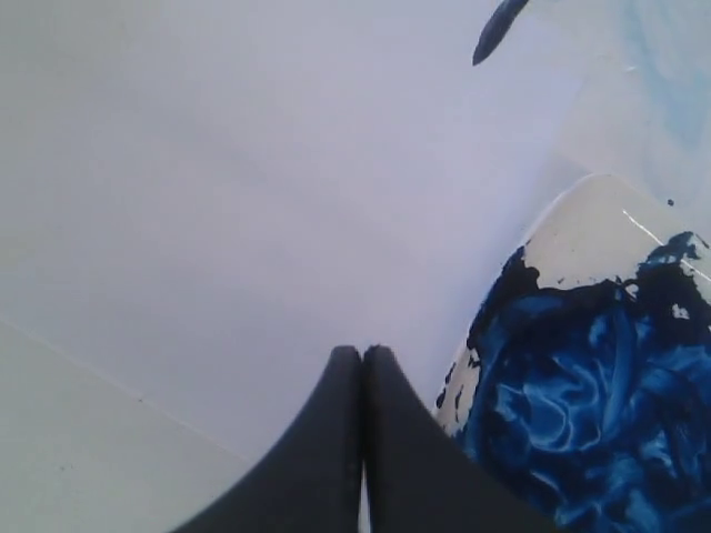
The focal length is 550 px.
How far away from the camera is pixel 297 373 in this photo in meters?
0.24

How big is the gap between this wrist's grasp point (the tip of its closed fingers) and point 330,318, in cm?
12.9

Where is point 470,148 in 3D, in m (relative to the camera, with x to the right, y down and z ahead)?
(0.064, -0.051, 0.299)

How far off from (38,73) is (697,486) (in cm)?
36.5

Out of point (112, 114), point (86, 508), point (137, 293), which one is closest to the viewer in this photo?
point (86, 508)

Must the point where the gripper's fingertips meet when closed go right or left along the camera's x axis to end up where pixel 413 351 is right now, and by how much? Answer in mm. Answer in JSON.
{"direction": "right", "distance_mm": 26}

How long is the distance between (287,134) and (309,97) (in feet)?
0.09

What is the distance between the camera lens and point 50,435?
0.672 ft

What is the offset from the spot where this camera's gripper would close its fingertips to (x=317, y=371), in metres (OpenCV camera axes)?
(-0.018, 0.025, 0.119)

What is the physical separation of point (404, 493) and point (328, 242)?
0.20 metres

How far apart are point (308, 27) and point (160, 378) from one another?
0.19m

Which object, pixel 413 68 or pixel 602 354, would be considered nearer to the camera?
pixel 602 354

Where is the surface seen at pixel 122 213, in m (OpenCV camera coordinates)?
(-0.100, -0.012, 0.238)

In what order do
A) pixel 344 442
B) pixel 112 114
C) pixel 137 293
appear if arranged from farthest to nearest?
pixel 112 114 > pixel 137 293 > pixel 344 442

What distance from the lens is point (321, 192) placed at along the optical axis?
0.27m

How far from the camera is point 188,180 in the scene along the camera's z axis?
25.0cm

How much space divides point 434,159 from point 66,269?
18.2 cm

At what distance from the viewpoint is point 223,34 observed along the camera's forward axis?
280mm

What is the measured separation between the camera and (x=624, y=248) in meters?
0.30

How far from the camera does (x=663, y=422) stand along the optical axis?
27.3 cm

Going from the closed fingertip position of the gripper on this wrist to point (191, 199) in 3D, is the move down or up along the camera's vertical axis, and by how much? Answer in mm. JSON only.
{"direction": "up", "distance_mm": 51}

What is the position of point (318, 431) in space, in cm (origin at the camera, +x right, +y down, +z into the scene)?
(-0.5, 2.8, 8.2)

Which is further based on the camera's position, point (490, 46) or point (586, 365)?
point (490, 46)

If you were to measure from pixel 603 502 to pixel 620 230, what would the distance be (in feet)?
0.45

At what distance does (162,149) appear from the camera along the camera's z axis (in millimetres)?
252

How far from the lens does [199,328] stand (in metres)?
0.23

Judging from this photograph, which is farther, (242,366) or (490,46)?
(490,46)
